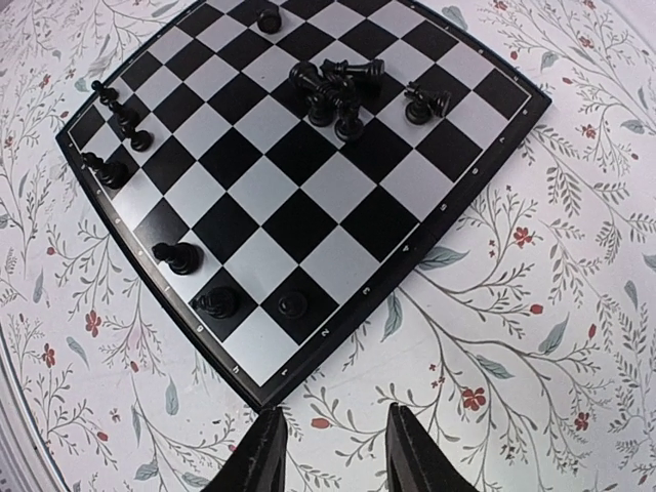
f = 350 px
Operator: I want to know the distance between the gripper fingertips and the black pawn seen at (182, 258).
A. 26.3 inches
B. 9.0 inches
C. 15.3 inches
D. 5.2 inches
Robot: D.
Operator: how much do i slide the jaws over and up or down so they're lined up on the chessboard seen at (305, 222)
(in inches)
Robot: left 0.6 inches and up 0.6 inches
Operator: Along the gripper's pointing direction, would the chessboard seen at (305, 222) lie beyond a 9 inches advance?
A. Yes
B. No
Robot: B.
